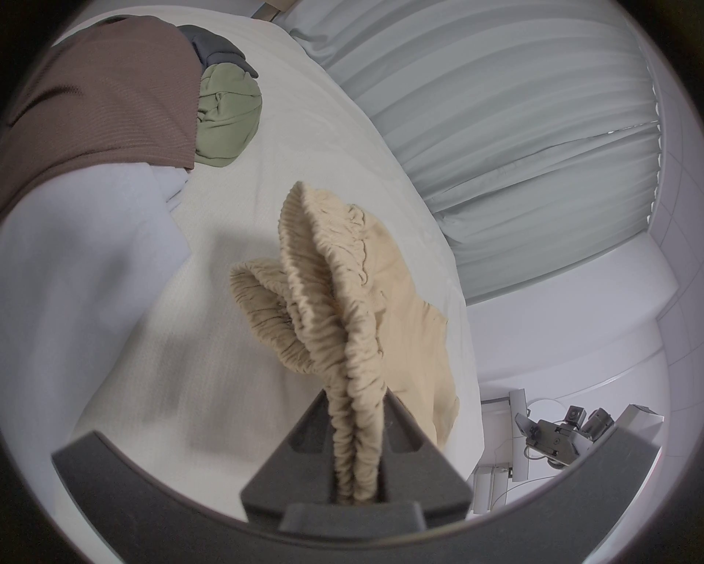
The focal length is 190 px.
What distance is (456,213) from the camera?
1220 mm

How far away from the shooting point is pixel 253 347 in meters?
0.124

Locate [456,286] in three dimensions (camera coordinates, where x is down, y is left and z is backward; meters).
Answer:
(0.023, -0.601, -1.010)

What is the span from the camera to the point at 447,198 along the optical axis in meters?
1.133

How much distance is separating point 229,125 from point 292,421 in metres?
0.261

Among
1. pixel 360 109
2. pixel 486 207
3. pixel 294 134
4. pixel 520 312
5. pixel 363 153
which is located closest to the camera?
pixel 294 134

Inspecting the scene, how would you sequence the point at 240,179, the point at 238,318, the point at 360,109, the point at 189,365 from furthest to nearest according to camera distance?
1. the point at 360,109
2. the point at 240,179
3. the point at 238,318
4. the point at 189,365

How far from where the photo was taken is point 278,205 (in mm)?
182

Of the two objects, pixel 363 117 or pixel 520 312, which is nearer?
pixel 363 117

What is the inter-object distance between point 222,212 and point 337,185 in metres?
0.202

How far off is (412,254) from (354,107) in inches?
29.72

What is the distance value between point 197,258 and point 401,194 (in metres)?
0.676

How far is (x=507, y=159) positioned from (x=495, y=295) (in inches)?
56.37

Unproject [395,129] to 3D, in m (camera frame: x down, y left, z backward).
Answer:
(-0.839, -0.241, -0.852)

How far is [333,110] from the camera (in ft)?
1.380

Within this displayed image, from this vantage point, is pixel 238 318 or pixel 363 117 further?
pixel 363 117

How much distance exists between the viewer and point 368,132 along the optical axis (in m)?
0.651

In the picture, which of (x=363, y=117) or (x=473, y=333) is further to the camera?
(x=473, y=333)

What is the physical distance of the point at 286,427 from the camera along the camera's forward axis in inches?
4.67

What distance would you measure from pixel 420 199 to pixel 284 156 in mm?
1038

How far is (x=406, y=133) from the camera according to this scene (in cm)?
86.4

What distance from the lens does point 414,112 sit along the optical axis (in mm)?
762

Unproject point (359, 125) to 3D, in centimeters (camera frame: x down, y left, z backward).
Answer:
(-58.1, -2.9, -58.2)
